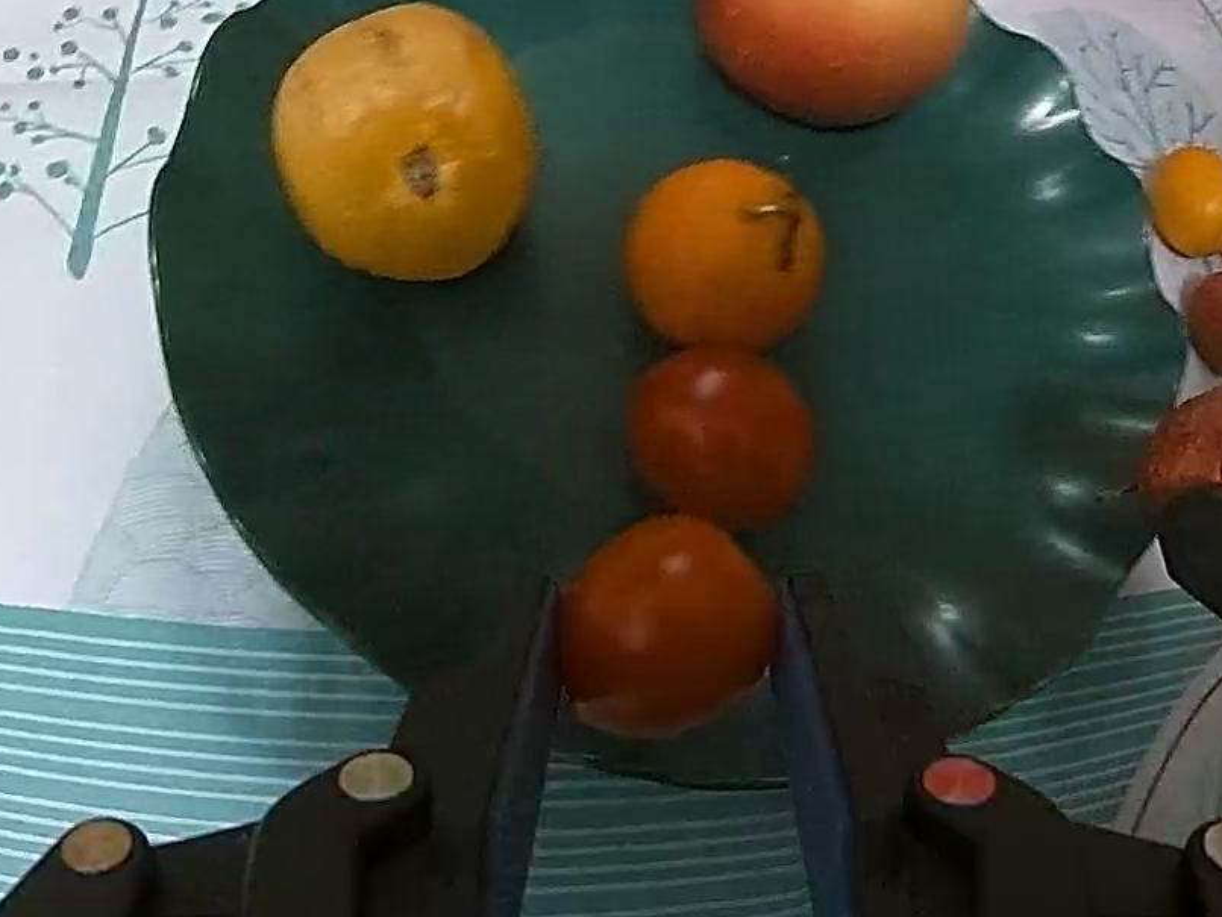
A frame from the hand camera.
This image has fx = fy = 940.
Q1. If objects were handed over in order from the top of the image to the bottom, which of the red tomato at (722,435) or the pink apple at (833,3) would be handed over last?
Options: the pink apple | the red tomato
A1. the red tomato

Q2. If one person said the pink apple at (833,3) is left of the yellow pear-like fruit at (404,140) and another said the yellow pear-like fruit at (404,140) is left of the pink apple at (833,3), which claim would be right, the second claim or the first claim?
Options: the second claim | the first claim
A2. the second claim

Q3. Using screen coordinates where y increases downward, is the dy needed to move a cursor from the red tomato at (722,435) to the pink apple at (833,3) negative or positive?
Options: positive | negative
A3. negative

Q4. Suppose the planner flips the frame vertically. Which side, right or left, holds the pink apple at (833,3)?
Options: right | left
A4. right

